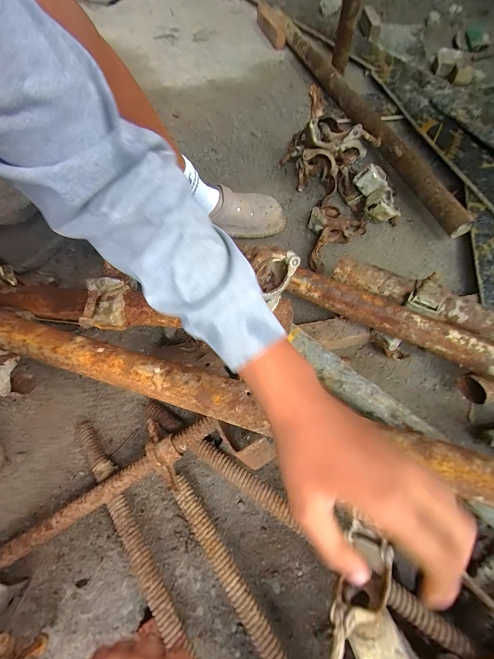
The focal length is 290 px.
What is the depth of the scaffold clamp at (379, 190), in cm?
65.0
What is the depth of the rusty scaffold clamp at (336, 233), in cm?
63.8
